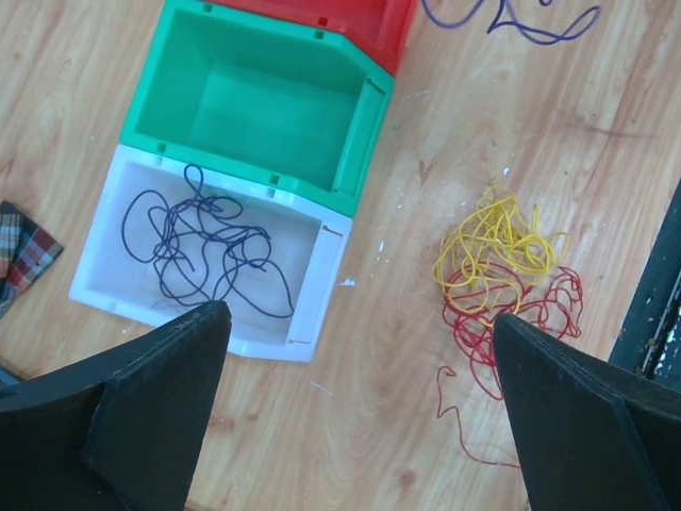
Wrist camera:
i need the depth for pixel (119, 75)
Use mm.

439 mm

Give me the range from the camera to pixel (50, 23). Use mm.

451 mm

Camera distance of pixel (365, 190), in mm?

404 mm

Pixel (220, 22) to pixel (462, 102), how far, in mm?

208 mm

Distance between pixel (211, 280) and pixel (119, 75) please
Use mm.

215 mm

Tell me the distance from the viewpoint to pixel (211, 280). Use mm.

408 mm

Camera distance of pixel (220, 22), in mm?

351 mm

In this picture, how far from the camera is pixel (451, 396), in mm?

382 mm

